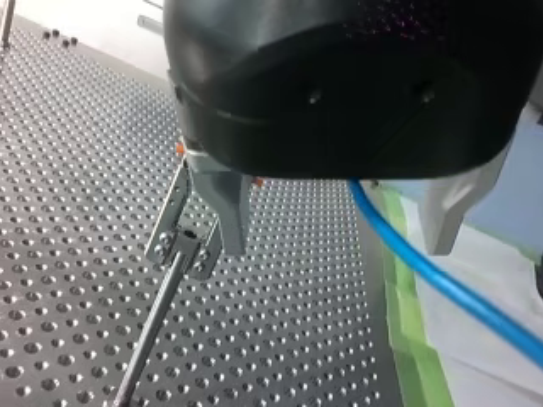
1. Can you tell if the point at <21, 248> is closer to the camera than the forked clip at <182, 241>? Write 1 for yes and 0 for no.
0
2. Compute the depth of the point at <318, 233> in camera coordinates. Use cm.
I'd say 59.4 cm.
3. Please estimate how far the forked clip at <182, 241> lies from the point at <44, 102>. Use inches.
Estimated: 17.3 in.
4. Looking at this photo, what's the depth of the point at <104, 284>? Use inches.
Its depth is about 14.8 in.
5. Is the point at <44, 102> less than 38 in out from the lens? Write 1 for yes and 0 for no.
1
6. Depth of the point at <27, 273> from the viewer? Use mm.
Maybe 356 mm.
